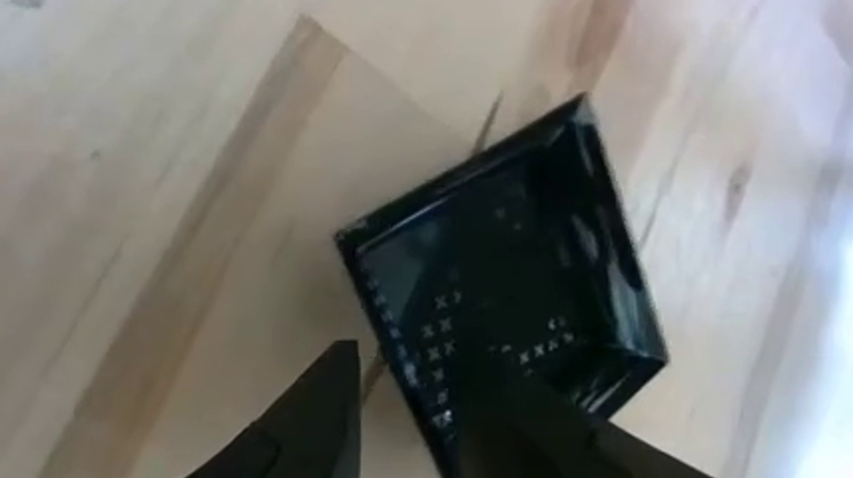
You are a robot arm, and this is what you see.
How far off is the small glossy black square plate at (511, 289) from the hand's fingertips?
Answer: roughly 35 millimetres
